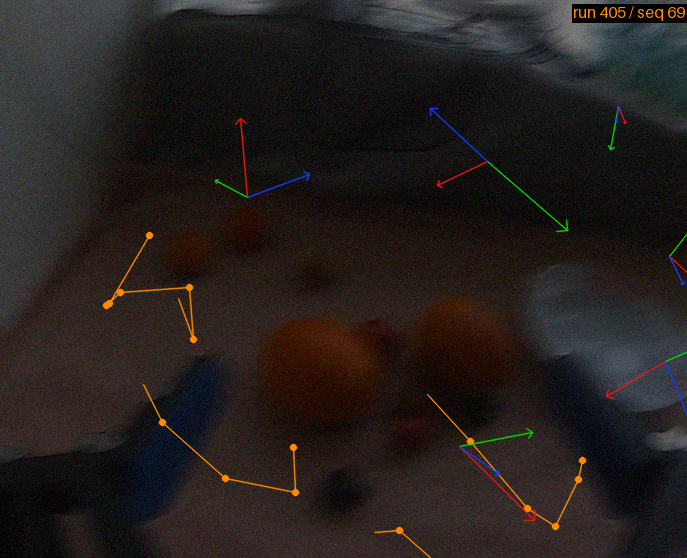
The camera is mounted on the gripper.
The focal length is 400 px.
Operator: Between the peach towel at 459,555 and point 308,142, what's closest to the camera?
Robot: The peach towel at 459,555.
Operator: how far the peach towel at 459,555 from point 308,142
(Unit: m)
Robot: About 0.381 m.
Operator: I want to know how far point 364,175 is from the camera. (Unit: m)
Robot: About 0.396 m.
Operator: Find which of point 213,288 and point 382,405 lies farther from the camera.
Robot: Point 213,288.
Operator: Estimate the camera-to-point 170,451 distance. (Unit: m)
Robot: About 0.081 m.
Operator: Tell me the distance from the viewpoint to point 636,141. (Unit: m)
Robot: About 0.338 m.
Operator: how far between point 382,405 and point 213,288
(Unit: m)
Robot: About 0.170 m.
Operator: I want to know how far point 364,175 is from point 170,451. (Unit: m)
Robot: About 0.353 m.
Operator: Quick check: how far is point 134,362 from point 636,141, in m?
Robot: About 0.537 m.
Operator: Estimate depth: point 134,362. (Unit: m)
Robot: About 0.254 m.
